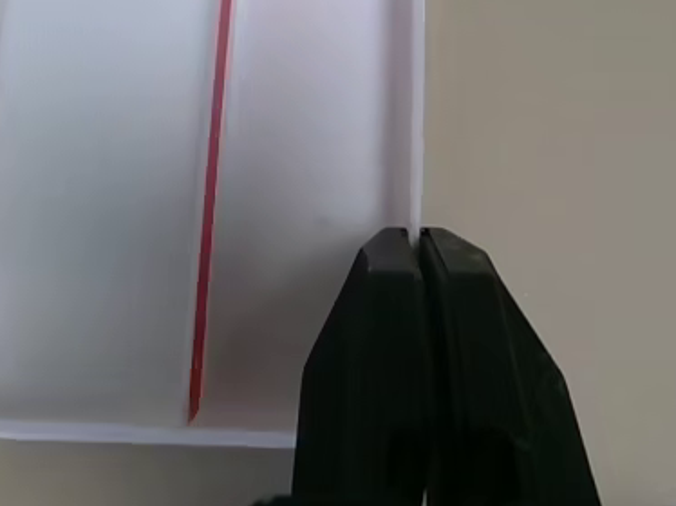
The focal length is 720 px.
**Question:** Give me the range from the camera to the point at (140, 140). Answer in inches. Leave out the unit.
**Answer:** 5.3

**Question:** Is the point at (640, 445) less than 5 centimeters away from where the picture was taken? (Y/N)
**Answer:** N

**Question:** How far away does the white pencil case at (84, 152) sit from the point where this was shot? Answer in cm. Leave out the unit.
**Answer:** 13.4

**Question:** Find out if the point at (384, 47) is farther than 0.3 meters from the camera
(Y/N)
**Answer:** N

